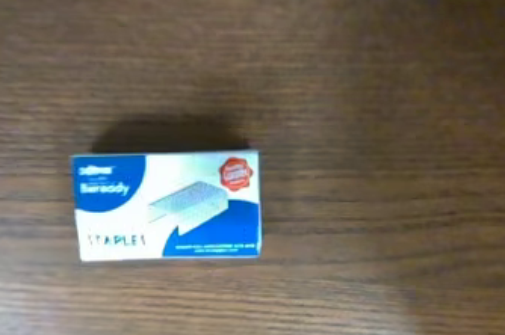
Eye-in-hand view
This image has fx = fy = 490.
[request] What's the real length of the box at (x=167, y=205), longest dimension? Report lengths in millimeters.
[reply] 51
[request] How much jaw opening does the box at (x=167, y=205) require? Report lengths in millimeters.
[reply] 29
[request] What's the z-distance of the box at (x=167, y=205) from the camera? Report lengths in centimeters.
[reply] 13.6
